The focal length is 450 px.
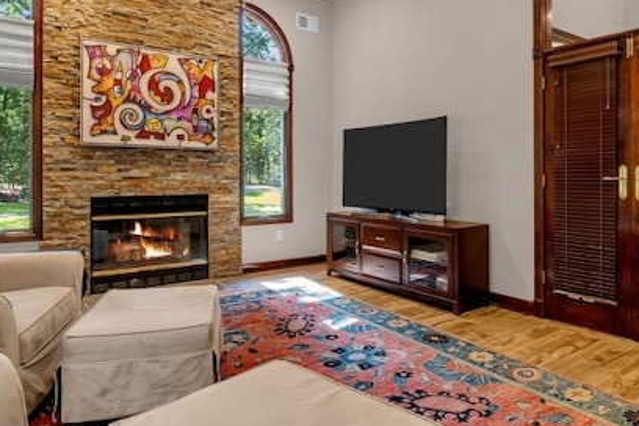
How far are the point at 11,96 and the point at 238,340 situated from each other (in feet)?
9.49

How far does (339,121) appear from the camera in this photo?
17.6 ft

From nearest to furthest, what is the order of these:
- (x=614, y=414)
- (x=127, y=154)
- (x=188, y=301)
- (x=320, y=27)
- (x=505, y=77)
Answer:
(x=614, y=414), (x=188, y=301), (x=505, y=77), (x=127, y=154), (x=320, y=27)

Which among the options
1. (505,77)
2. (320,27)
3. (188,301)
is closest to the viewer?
(188,301)

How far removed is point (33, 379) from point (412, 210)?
2.83m

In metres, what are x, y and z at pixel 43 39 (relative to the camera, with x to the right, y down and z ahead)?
(-2.31, -1.47, 3.91)

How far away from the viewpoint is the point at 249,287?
172 inches

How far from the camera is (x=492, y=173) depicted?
11.8 feet

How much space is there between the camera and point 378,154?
432 cm

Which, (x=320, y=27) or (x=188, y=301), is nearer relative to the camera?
(x=188, y=301)

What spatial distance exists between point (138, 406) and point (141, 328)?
331mm

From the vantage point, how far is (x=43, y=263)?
2.65m

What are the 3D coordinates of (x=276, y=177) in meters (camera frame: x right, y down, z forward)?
(-0.48, -0.42, 5.28)

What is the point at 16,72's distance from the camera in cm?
388

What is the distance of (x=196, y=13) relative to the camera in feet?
14.9

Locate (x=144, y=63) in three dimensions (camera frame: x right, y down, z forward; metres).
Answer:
(-1.62, -1.41, 4.28)

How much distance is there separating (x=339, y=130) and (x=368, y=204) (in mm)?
1319

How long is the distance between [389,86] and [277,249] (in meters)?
2.20

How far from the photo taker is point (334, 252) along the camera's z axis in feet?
15.6

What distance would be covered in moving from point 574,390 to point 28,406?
2.51m

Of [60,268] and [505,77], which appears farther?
[505,77]

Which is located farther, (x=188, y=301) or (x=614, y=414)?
(x=188, y=301)

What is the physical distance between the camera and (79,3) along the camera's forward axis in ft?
13.2
